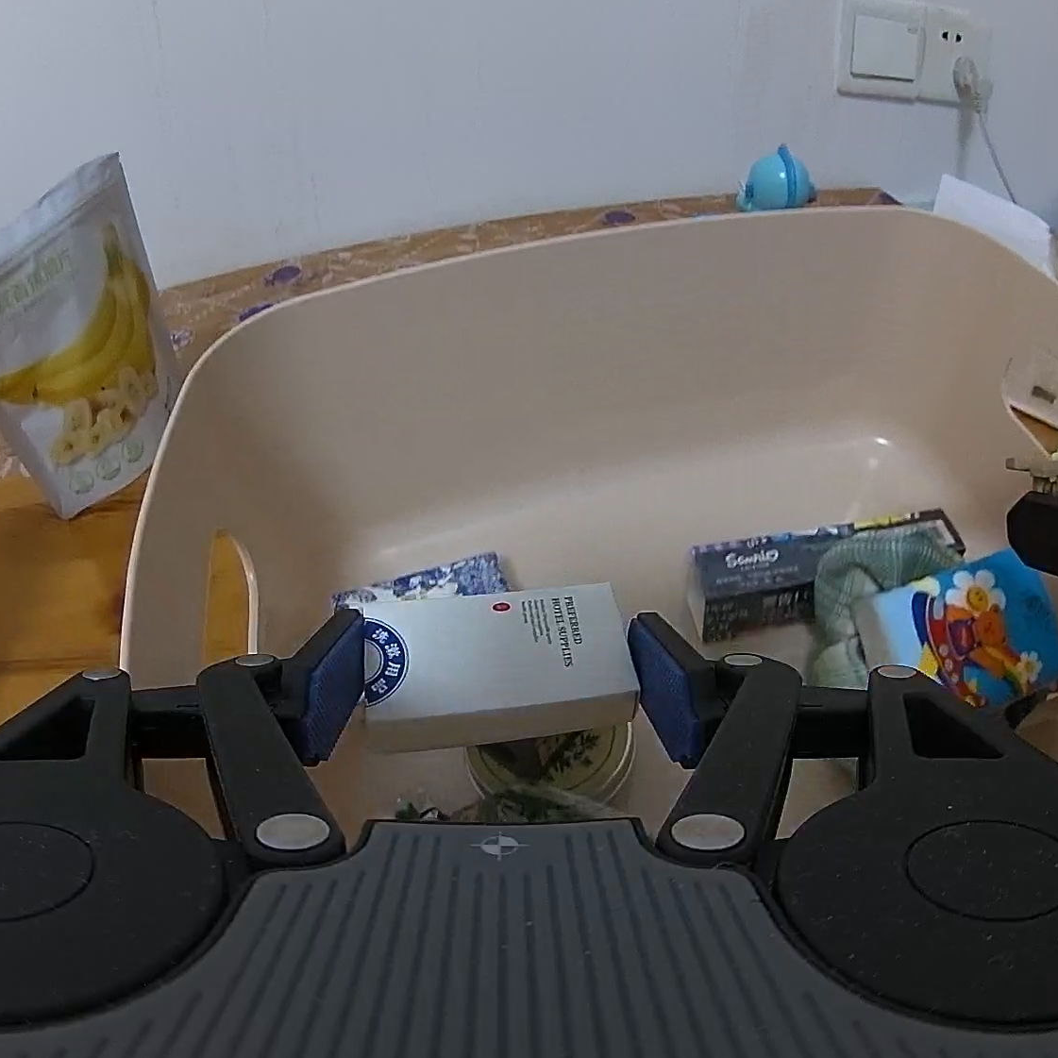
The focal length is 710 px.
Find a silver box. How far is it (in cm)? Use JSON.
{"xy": [503, 651], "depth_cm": 14.0}
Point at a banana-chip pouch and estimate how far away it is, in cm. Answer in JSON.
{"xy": [68, 350], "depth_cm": 28.6}
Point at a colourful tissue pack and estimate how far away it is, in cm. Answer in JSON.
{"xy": [975, 624], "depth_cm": 17.2}
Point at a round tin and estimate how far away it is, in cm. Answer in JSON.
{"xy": [559, 756], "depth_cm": 18.6}
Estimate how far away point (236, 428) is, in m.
0.210
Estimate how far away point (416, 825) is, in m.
0.062
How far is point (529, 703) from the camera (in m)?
0.133
